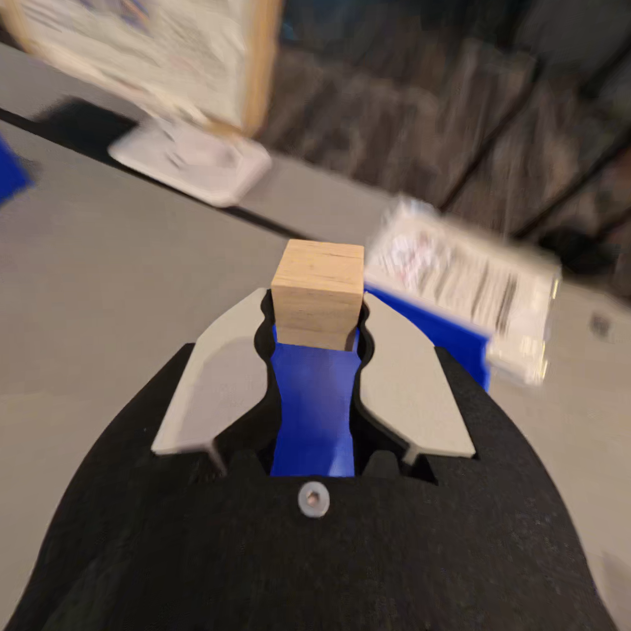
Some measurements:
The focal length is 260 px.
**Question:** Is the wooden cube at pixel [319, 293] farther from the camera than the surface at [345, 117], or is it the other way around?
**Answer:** Looks like the surface at [345, 117].

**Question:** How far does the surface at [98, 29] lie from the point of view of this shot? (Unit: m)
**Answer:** Estimated at 0.288 m.

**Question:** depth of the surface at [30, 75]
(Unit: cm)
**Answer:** Maybe 51.2 cm.

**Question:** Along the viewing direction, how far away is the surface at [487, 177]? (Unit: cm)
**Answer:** The surface at [487, 177] sits about 175.5 cm away.

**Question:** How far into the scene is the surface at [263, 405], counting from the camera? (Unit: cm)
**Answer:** It's 7.0 cm away.

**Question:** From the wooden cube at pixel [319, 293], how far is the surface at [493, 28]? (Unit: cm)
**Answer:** That's roughly 494.0 cm.

